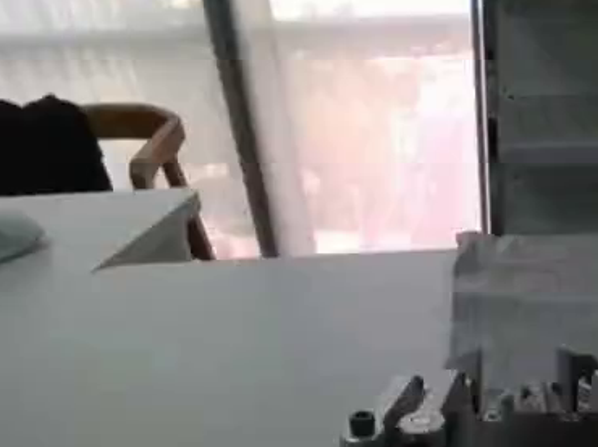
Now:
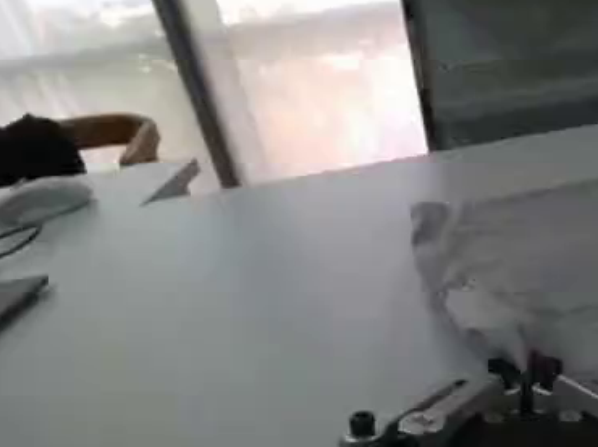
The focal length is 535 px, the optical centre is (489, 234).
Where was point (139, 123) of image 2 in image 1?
[165, 119]
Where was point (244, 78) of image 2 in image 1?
[288, 83]
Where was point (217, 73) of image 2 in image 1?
[260, 72]
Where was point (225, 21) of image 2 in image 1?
[275, 15]
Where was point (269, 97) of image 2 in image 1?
[312, 105]
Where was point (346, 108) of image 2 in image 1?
[395, 127]
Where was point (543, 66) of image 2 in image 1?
out of view
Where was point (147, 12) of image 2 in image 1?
out of view
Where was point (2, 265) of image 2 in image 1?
out of view
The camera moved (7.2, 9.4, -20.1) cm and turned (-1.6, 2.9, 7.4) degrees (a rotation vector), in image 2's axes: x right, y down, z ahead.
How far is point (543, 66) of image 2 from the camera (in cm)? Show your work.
Match in image 1: out of view, so can't triangulate
Depth: about 136.7 cm
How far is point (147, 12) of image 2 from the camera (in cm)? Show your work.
Match in image 1: out of view, so can't triangulate
Depth: about 156.4 cm
